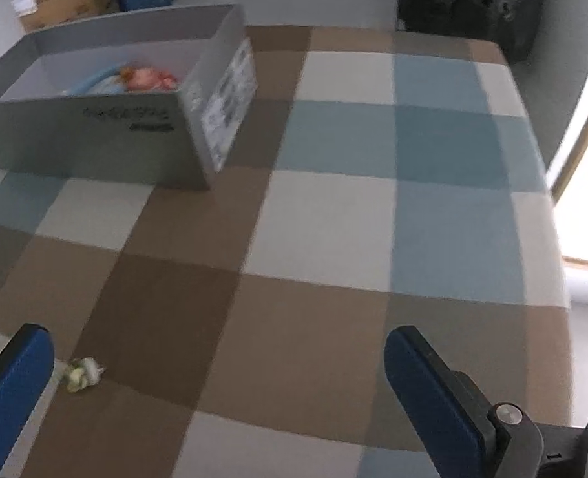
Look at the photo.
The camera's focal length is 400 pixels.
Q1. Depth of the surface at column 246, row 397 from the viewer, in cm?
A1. 14.0 cm

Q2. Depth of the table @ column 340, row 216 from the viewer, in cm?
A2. 18.5 cm

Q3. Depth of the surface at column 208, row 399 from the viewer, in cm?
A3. 14.0 cm

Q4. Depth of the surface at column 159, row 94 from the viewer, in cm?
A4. 15.1 cm

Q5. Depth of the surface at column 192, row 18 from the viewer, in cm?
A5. 21.2 cm

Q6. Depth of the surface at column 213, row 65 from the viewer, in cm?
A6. 17.8 cm

